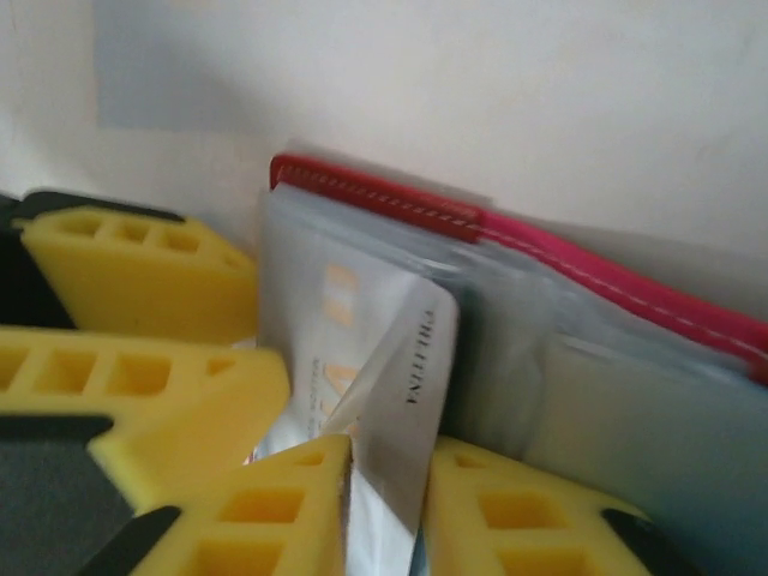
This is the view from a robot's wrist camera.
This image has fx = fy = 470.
Which side of the photo is the card holder seen at (576, 258) not on, left or right?
left
For someone facing the lens head-on, which arm, left or right, could reach the card holder seen at (576, 258) without crossing their body?
left
